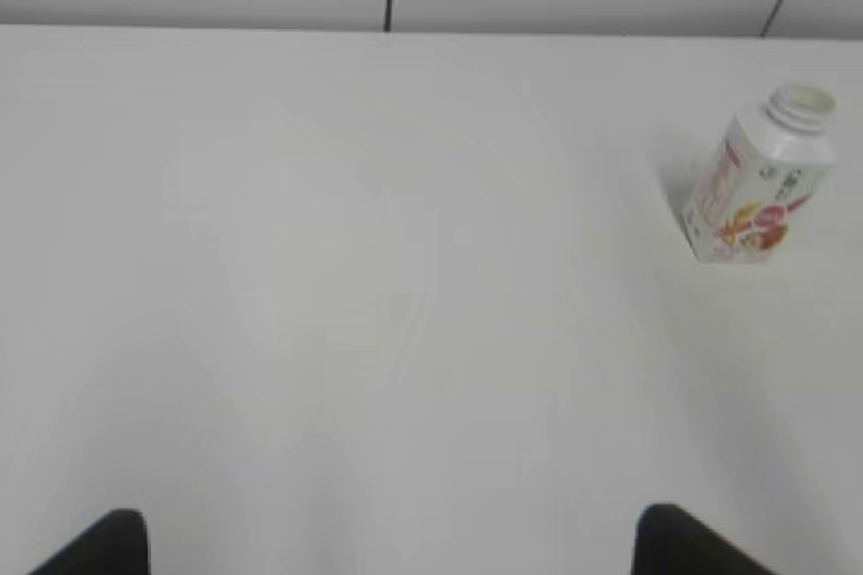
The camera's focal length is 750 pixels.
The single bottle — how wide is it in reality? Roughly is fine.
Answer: That'd be about 6 cm.
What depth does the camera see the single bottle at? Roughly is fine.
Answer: 41 cm or so.
